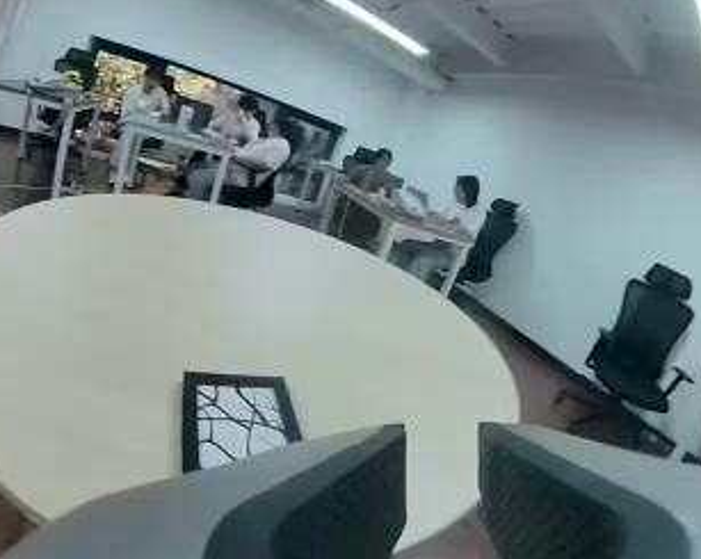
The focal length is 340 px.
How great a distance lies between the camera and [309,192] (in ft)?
13.826

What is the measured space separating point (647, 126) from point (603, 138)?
0.329 m

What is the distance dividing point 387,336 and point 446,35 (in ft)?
12.126

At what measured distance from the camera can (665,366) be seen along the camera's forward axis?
57.20 inches

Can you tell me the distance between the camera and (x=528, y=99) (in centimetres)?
249.1

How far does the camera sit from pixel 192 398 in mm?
320

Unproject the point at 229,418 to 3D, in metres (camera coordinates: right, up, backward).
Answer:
(-0.113, -0.124, -0.312)

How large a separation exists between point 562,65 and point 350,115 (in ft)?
8.102

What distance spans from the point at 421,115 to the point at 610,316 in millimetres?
3052

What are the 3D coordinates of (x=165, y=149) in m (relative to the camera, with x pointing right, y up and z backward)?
(-1.861, 1.229, -3.294)

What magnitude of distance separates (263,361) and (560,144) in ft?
8.907

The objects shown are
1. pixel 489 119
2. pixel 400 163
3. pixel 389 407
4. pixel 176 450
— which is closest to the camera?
pixel 176 450

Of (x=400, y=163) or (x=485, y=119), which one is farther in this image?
(x=400, y=163)

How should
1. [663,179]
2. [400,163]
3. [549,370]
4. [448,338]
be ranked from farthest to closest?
[400,163]
[549,370]
[663,179]
[448,338]

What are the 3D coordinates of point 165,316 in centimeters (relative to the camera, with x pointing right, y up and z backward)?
(-23.0, -4.5, -43.1)

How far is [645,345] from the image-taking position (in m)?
1.427

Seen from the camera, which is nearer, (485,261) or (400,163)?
(485,261)

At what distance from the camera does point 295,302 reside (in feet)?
1.920

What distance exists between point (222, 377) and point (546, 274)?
2457 millimetres

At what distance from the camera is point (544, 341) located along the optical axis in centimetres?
222.5

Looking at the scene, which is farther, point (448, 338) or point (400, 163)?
point (400, 163)

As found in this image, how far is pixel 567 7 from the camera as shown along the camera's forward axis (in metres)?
1.723

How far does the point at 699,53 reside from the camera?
120.7 cm
